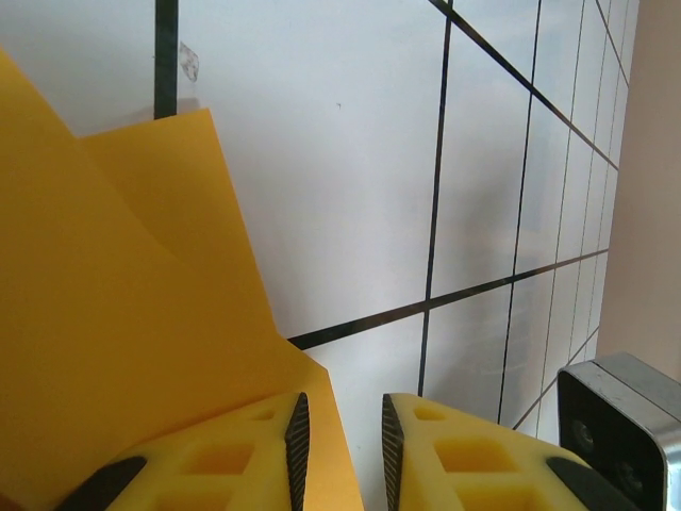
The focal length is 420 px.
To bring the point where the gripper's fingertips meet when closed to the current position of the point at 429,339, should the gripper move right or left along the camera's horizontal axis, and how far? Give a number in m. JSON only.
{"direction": "right", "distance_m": 0.032}

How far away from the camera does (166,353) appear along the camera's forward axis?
2.72 inches

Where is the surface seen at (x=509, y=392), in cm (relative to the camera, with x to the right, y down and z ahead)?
(10.1, 8.0, 24.9)

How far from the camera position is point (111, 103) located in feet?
0.206

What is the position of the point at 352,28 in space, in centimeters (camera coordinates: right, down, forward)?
(0.4, -5.7, 10.3)

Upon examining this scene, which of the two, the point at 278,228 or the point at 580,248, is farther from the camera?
the point at 580,248

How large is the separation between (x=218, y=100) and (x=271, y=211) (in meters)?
0.024

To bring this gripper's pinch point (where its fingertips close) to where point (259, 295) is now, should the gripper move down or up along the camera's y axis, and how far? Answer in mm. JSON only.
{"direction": "up", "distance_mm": 27}

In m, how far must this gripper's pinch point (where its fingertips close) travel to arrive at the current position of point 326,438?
0.019

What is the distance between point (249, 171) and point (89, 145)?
0.030m

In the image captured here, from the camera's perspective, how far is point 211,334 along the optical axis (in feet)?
0.249

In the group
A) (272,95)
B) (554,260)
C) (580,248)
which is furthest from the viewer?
(580,248)

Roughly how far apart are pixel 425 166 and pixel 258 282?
7.8 centimetres

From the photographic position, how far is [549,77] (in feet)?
0.790

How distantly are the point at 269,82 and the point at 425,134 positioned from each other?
6.6 centimetres

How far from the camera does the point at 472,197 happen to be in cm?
17.3

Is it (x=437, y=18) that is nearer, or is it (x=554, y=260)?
(x=437, y=18)

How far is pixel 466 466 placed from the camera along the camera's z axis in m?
0.073

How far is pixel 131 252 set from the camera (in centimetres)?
6.3

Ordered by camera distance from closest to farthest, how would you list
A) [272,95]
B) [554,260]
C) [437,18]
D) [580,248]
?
[272,95] → [437,18] → [554,260] → [580,248]

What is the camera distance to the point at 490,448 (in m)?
0.069

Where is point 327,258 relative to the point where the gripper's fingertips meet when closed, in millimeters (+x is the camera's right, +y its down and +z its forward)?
(-4, -34, 12)

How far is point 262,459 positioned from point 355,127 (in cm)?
8.0

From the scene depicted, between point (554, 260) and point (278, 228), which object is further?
point (554, 260)

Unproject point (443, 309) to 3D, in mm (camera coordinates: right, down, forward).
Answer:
(40, 20, 162)

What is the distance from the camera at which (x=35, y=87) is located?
0.055 meters

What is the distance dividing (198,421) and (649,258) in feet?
2.161
